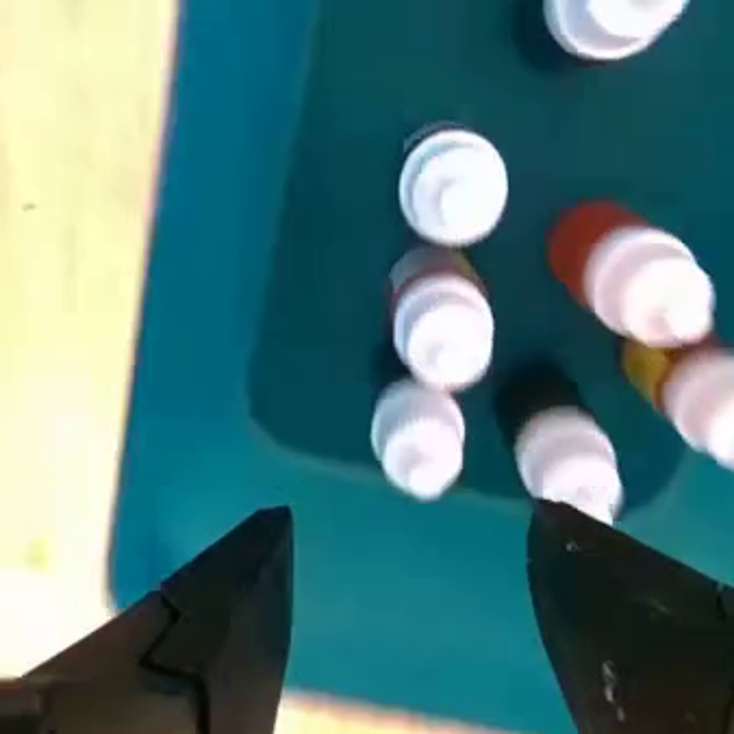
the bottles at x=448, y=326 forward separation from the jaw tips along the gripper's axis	27 mm
